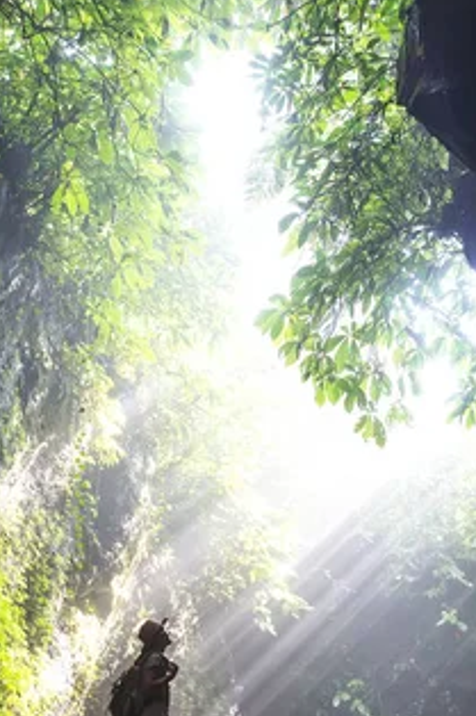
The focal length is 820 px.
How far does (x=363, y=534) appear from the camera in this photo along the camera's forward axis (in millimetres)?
22532

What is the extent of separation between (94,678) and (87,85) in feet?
26.8

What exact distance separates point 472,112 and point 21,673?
23.3ft

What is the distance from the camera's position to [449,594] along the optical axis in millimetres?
19558

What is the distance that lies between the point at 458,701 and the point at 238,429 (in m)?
7.57

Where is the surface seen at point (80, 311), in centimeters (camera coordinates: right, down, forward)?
(-229, -68, 1173)

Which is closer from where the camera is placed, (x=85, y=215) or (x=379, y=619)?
(x=85, y=215)

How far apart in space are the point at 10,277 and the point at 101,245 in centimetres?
150

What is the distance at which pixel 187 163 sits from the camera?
9.75 m

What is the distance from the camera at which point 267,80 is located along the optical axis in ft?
25.9

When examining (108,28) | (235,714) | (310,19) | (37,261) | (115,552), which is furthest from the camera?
(235,714)

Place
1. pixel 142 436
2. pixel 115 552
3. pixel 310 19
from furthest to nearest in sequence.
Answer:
pixel 142 436
pixel 115 552
pixel 310 19

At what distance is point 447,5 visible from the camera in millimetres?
4532

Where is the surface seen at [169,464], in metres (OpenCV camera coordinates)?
(-1.49, 2.29, 17.58)

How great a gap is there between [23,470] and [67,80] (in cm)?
483

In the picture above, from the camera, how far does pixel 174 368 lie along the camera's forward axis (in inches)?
646

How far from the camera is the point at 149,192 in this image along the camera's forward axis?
977 cm

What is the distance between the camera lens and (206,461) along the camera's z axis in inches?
718

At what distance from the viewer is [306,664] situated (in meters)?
20.0

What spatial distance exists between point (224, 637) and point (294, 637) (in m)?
2.12

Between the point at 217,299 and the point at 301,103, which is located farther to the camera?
the point at 217,299

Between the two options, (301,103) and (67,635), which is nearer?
(301,103)

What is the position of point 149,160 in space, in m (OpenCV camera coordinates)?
(-1.08, -2.37, 9.79)
